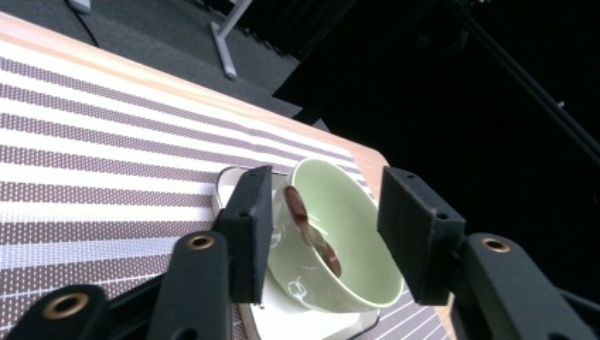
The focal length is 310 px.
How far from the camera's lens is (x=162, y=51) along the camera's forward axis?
151.9 cm

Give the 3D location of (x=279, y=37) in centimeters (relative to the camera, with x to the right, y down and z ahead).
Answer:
(-17.4, -112.1, 259.1)

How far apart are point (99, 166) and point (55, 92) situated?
2.40 inches

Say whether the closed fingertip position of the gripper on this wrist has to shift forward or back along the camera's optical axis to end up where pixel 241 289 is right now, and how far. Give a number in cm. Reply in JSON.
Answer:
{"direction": "back", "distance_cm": 3.7}

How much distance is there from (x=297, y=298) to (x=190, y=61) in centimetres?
168.1

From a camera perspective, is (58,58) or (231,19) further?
(231,19)

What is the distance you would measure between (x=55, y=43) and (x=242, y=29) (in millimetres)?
2437

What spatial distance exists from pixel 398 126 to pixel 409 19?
18.97 inches

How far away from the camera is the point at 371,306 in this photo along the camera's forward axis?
193mm

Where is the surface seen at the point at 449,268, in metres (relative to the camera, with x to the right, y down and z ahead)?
(0.037, 0.024, 0.075)

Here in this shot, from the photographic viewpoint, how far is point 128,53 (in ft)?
4.40

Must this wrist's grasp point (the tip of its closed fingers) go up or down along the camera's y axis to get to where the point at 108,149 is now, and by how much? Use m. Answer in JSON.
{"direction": "up", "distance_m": 0.021}

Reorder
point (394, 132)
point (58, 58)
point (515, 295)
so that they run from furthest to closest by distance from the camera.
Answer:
point (394, 132), point (58, 58), point (515, 295)

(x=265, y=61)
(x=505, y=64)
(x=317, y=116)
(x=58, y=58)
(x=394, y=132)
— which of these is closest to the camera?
(x=58, y=58)

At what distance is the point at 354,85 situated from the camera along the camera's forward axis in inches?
66.85

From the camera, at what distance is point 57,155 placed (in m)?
0.18

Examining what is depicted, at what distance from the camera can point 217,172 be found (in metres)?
0.27

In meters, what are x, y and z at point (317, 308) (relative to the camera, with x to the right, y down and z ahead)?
(0.012, 0.095, 0.212)

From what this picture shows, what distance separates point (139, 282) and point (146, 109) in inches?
5.57

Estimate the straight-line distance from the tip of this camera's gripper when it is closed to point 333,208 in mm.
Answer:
180

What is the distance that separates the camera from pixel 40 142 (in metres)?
0.18

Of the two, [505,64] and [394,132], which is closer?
[505,64]

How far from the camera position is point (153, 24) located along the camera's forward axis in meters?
1.60

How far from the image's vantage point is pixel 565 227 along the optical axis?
1049 millimetres

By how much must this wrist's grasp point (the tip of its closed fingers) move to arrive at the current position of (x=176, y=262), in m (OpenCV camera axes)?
(-0.034, 0.011, -0.054)

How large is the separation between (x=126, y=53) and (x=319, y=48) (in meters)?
0.86

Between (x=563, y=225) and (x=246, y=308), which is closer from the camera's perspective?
(x=246, y=308)
